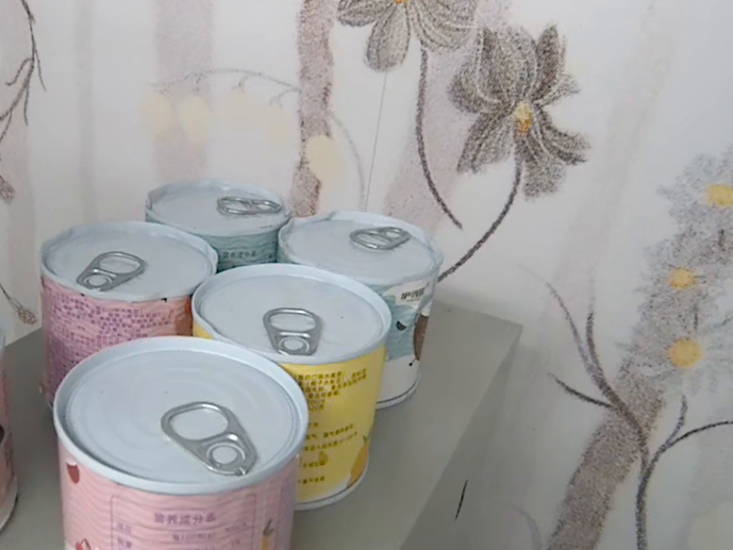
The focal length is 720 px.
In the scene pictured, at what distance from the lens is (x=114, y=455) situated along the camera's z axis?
18.3cm

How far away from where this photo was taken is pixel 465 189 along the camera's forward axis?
545 mm

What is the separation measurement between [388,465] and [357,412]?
1.87 inches

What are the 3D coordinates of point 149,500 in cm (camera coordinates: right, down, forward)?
(-5.5, 5.4, 17.4)

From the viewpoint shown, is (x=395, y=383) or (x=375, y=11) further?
(x=375, y=11)

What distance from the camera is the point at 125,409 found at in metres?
0.202

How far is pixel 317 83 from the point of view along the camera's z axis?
21.89 inches

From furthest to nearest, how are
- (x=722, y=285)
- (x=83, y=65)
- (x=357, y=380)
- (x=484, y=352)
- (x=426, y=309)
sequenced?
(x=83, y=65) → (x=722, y=285) → (x=484, y=352) → (x=426, y=309) → (x=357, y=380)

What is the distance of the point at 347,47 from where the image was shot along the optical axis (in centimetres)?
54.1

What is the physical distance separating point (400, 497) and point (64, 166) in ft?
1.659

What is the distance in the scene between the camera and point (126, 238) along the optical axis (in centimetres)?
31.2

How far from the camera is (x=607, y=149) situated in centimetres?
51.0

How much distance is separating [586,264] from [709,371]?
0.334ft

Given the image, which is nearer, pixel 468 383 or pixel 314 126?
pixel 468 383

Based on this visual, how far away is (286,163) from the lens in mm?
582

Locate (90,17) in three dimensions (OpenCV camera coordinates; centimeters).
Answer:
(-23.5, -20.4, 59.8)

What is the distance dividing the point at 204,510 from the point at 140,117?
49.4 centimetres

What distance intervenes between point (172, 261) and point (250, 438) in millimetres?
122

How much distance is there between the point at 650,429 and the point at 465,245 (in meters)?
0.176

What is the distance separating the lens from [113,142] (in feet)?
2.058

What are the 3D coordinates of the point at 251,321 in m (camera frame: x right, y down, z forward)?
(-0.043, 0.017, 0.265)

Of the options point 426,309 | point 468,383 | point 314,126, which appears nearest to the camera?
point 426,309
